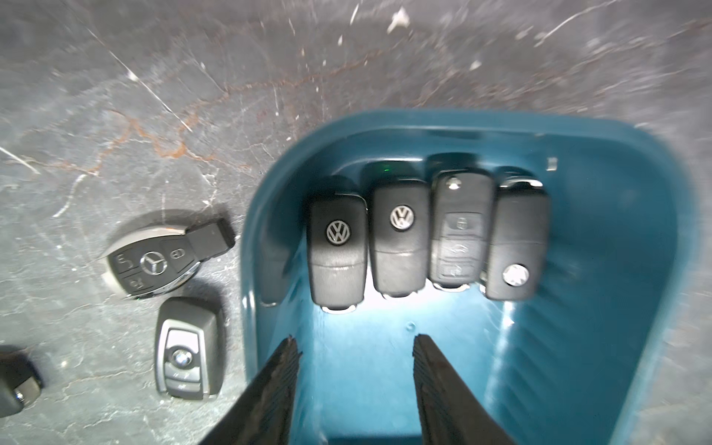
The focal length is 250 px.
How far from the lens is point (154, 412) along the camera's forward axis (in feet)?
0.592

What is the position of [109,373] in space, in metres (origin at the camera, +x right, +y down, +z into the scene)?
(-0.168, 0.103, 0.171)

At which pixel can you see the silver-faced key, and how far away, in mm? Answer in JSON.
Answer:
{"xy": [188, 349], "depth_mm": 148}

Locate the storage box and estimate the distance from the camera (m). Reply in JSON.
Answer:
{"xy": [600, 293], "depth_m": 0.118}

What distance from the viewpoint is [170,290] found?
0.144m

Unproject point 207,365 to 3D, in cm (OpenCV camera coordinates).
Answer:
(-9.0, 8.7, 15.2)

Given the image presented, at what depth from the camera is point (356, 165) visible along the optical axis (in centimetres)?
13.8

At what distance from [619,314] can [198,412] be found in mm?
261

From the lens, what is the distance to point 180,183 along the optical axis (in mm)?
141

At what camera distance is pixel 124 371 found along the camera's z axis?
171 mm

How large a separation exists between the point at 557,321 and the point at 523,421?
0.240ft

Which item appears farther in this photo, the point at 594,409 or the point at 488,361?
the point at 488,361

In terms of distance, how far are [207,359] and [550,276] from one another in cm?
20.8

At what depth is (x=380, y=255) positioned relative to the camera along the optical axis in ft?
0.448

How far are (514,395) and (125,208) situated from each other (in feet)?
0.882

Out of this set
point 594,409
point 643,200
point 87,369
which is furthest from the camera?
point 87,369

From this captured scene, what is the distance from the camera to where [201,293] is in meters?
0.159

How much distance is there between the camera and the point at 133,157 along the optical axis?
137 millimetres

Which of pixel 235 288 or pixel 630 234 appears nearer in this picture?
pixel 630 234
